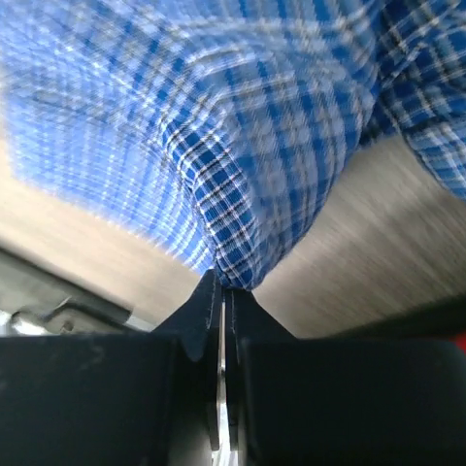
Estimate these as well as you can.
From the wrist camera view, how far is the checked cloth at (260,146) from the fingertips in meters? If something is missing from the image, reply not visible. -> 0.066 m
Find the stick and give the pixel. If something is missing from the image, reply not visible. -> not visible
